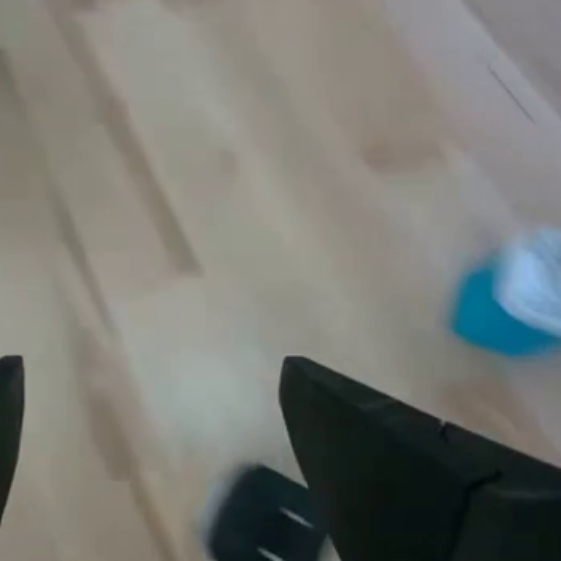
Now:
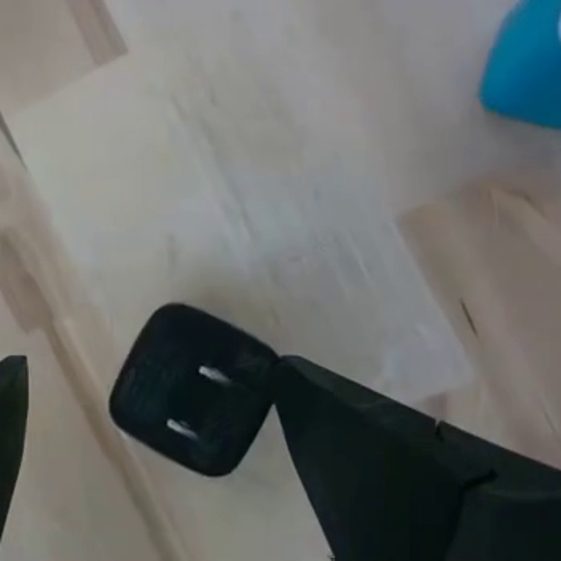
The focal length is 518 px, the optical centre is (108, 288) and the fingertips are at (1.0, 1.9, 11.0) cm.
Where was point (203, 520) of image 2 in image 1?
out of view
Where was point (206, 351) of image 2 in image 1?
[279, 499]
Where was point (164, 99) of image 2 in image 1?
[228, 311]
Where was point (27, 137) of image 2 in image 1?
[123, 324]
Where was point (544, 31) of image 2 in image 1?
[487, 293]
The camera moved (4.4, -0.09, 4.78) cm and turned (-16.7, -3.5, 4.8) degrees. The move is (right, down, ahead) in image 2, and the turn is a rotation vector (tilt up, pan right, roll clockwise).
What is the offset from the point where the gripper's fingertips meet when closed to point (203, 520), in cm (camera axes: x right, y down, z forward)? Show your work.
In image 1: out of view, so can't triangulate
Depth by eye ≈ 15.2 cm
Right of the camera = (x − centre x) × depth ÷ focal length = (203 − 108) × 15.2 ÷ 518 = 2.8 cm
Down from the camera = (y − centre y) × depth ÷ focal length = (520 − 288) × 15.2 ÷ 518 = 6.8 cm
From the fingertips = (right, down, depth) − fingertips = (2.8, 6.8, 15.2) − (1.0, 1.9, 11.0) = (1.8, 4.9, 4.2) cm
If I closed now, would that point be between the fingertips? no
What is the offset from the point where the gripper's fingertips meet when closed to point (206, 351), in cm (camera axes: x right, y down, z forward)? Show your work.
In image 1: (279, 499)
Lens distortion: small
Without the rotation = (279, 499) rotated by (16.7, 3.5, -4.8) degrees = (312, 325)
Disparity in x = 312 − 206 = 106 px
Pixels from centre = 312 − 108 = 204 px
Depth = (focal length × move right − pixels from centre × move ahead) ÷ disparity = (518 × 4.4 − 204 × 4.78) ÷ 106 = (2279.2 − 975.12) ÷ 106 = 1304.08 ÷ 106 = 12.3 cm
Right of the camera = (x − centre x) × depth ÷ focal length = (206 − 108) × 12.3 ÷ 518 = 2.3 cm
Down from the camera = (y − centre y) × depth ÷ focal length = (351 − 288) × 12.3 ÷ 518 = 1.5 cm
From the fingertips = (right, down, depth) − fingertips = (2.3, 1.5, 12.3) − (1.0, 1.9, 11.0) = (1.3, -0.4, 1.3) cm
If I closed now, would that point be between the fingertips? maybe
